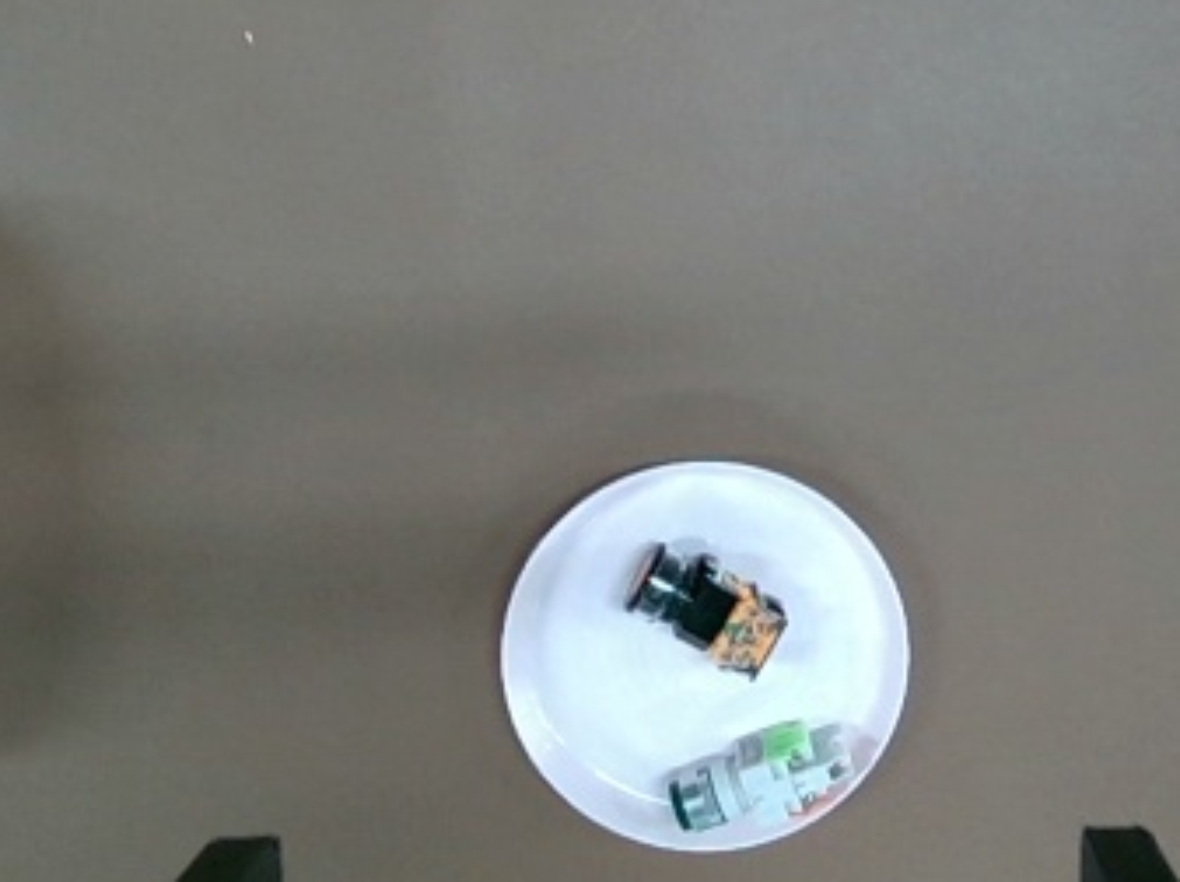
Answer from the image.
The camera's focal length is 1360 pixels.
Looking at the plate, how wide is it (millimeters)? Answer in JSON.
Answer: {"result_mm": 186}
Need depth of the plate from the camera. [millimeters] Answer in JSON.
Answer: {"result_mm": 629}
